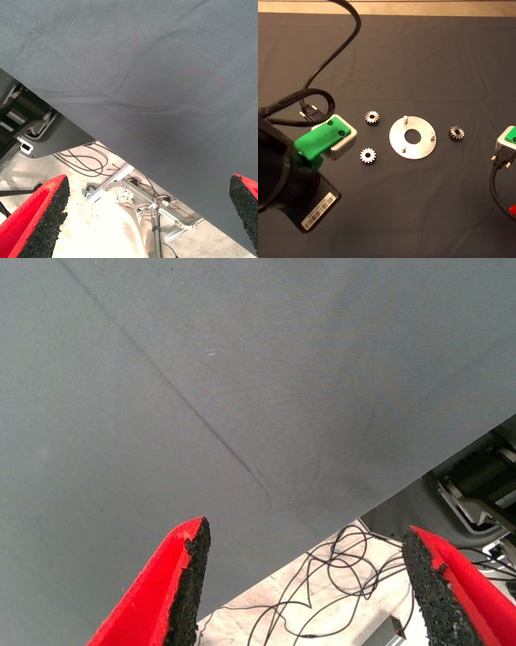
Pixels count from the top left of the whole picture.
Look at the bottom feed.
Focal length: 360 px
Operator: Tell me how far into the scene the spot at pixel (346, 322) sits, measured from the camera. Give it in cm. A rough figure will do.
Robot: 27 centimeters.
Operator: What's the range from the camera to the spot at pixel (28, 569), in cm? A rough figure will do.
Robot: Close to 38 centimeters.
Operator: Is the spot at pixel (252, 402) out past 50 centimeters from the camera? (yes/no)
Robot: no
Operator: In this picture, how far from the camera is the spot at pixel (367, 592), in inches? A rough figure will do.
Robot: Around 53 inches.
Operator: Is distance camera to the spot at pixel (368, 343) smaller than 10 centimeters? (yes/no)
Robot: no
